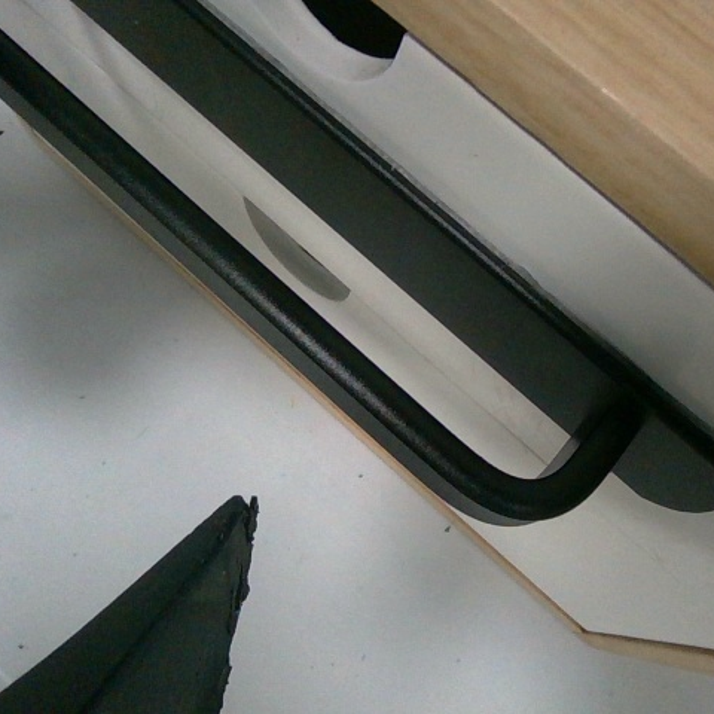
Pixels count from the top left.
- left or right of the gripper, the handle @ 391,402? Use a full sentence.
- Relative to the gripper, the handle @ 391,402 is on the left.
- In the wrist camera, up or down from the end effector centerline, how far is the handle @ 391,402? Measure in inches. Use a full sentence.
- In the gripper's frame, the handle @ 391,402 sits relative to its pointing line, up or down, at 0.7 inches up.
